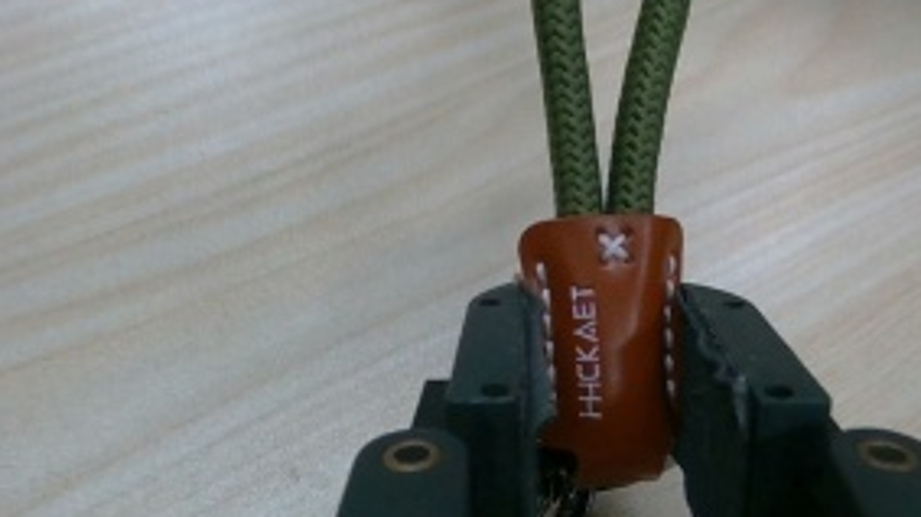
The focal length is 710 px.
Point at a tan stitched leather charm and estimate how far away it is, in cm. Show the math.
Position in the image: (600, 258)
Edge pixels: (600, 216), (600, 486)
Apparent size = 486 - 216 = 270 px
Physical size: about 3.4 cm
Distance = focal length * physical size / apparent size = 710 * 3.4 / 270 = 8.9 cm
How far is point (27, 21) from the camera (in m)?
0.160
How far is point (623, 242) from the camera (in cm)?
8.8
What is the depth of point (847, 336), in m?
0.143
